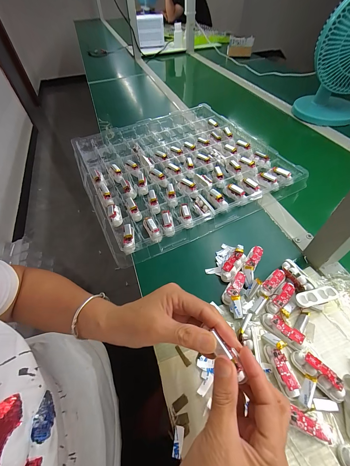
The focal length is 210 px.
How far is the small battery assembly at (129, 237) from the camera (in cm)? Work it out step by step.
Endpoints: (128, 223), (129, 254)
Real span ~ 5.9 cm
Span in the image = sqrt((129 - 128)**2 + (254 - 223)**2) = 31 px
Depth = focal length * real span / span in the image = 210 * 5.9 / 31 = 40.0 cm
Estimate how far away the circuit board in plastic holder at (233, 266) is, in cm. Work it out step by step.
Endpoints: (243, 250), (220, 279)
Real span ~ 6.4 cm
Span in the image = sqrt((243 - 220)**2 + (279 - 250)**2) = 37 px
Depth = focal length * real span / span in the image = 210 * 6.4 / 37 = 36.3 cm
